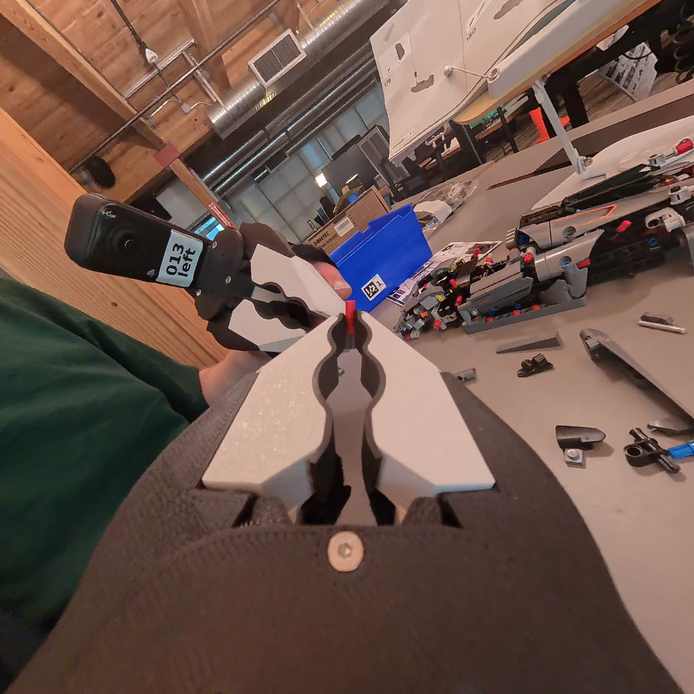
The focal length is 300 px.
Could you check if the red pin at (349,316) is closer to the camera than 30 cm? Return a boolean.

True

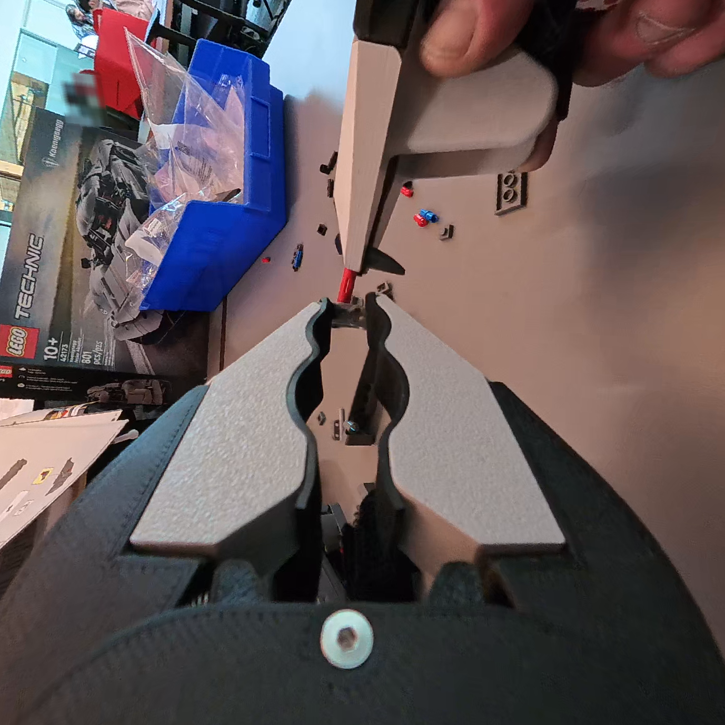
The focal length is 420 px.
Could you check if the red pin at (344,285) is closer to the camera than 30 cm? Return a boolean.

True

